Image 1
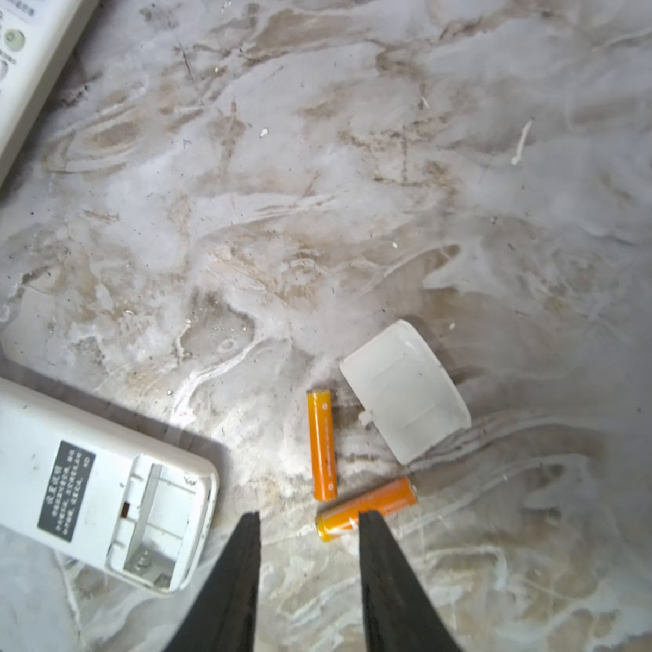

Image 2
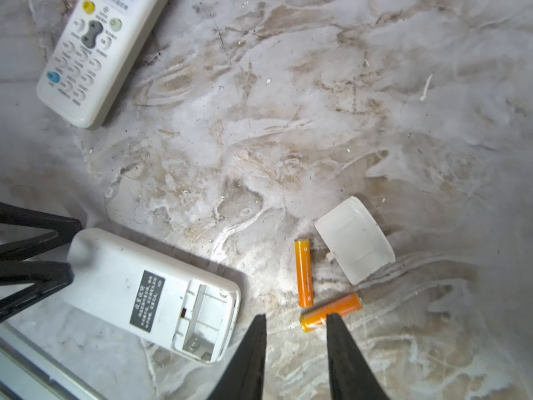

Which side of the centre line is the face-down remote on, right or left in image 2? Left
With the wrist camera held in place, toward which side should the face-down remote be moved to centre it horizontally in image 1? Right
